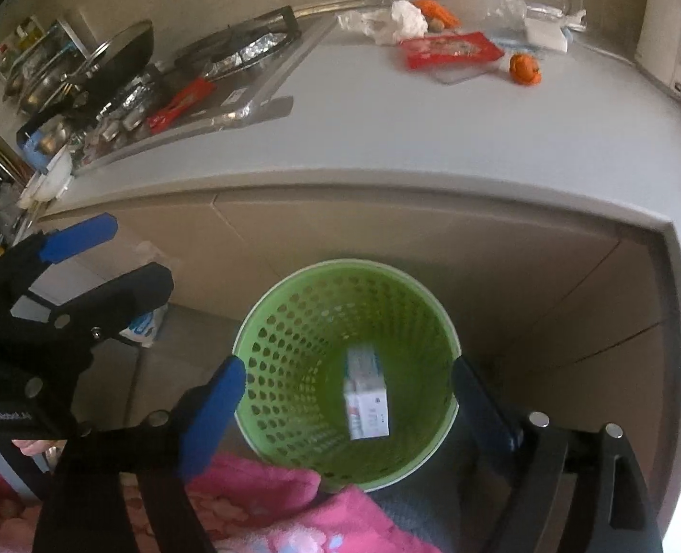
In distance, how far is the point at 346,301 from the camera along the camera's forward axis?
16.93 inches

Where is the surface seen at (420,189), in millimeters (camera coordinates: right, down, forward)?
(65, -70, 227)

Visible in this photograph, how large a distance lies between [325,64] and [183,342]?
126.4 centimetres

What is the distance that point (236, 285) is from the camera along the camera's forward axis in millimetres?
642

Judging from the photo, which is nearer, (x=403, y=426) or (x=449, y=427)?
(x=449, y=427)

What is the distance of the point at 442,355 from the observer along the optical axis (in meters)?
0.32

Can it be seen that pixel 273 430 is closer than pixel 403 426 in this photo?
Yes

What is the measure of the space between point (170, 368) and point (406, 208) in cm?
133.1

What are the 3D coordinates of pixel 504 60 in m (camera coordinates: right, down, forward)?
(0.202, -0.273, 0.253)

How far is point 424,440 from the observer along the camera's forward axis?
0.903ft

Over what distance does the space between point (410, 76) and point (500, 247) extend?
205 millimetres

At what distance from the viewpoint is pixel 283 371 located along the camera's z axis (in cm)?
43.6

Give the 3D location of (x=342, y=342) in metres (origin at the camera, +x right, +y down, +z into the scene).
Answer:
(0.004, 0.124, 0.548)

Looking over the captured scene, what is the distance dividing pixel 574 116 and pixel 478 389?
291 mm

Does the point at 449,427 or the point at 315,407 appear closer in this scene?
the point at 449,427

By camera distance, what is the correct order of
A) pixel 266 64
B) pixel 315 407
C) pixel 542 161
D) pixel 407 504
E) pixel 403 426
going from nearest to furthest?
pixel 542 161 → pixel 266 64 → pixel 403 426 → pixel 315 407 → pixel 407 504

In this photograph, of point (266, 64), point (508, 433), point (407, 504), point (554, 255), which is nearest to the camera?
point (508, 433)

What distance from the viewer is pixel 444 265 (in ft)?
1.05

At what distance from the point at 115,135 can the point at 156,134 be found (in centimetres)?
21.9

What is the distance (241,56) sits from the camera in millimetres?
371

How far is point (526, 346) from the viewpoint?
0.47m

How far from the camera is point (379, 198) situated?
25.1 cm

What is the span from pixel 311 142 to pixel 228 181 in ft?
0.28
